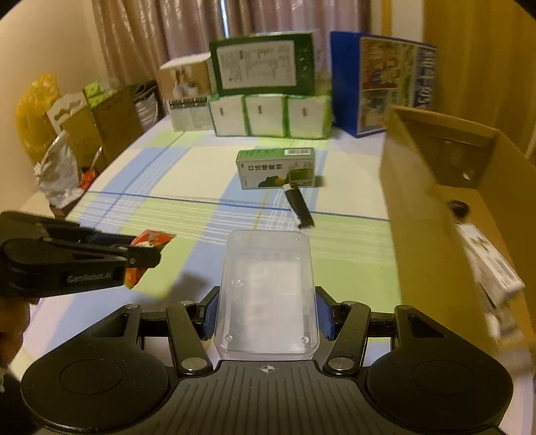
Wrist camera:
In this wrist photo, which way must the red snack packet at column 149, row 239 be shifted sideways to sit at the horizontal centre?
Right
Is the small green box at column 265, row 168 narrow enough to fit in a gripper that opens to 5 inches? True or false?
True
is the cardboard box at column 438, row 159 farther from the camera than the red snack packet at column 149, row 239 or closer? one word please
Farther
